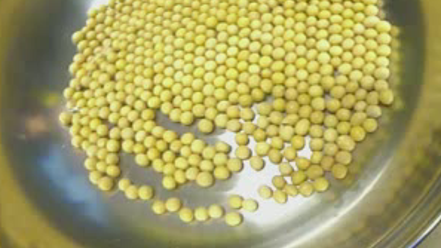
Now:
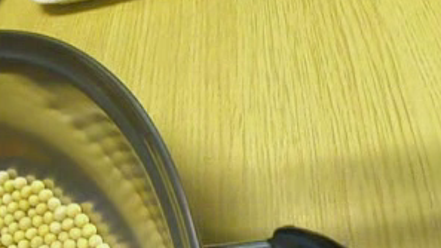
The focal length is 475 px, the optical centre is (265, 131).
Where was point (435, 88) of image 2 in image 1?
out of view
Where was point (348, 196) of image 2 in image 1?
out of view
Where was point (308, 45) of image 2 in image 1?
out of view
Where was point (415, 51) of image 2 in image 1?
out of view
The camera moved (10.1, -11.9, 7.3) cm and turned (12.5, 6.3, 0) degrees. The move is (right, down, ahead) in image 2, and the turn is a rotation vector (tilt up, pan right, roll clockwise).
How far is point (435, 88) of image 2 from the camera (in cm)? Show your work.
In image 1: out of view, so can't triangulate
Depth by eye ~ 22.2 cm
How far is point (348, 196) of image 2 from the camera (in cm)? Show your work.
In image 1: out of view, so can't triangulate
Depth by eye ~ 19.5 cm
